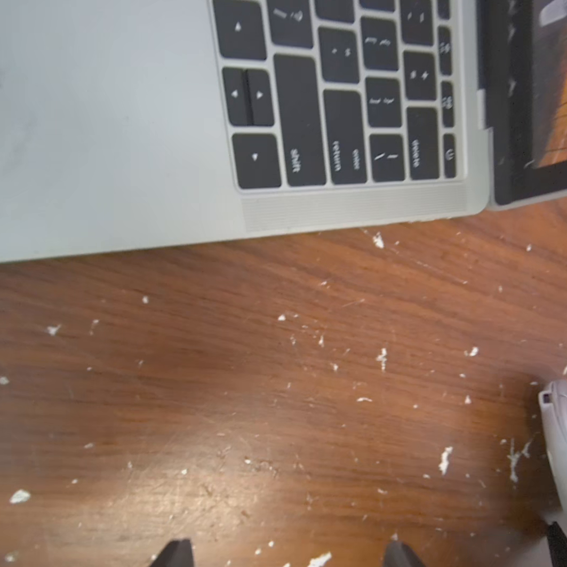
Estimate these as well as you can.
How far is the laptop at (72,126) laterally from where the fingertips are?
Left 6.6 cm
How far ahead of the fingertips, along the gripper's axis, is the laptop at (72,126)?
~6.5 cm
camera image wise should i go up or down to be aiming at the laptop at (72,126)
Up
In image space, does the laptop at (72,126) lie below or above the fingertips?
Above
